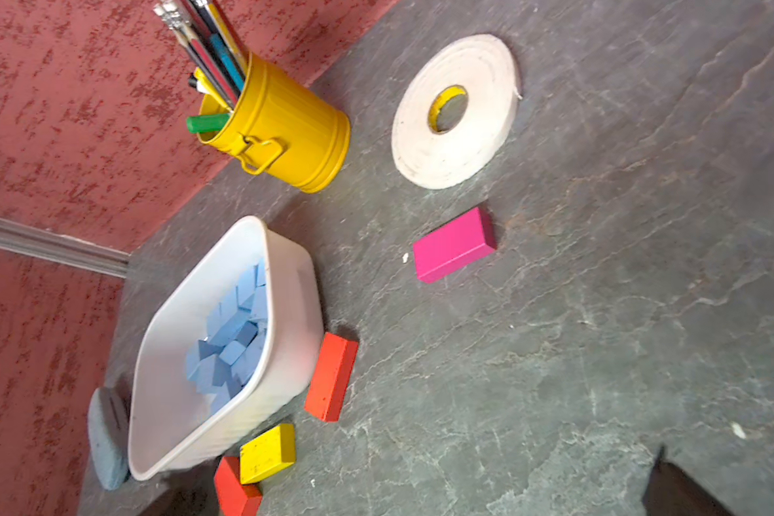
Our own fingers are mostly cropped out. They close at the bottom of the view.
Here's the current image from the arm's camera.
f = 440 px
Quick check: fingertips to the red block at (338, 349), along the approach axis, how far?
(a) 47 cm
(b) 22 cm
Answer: b
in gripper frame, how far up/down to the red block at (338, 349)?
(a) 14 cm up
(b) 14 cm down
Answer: b
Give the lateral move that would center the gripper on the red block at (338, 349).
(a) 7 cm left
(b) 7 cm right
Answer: a
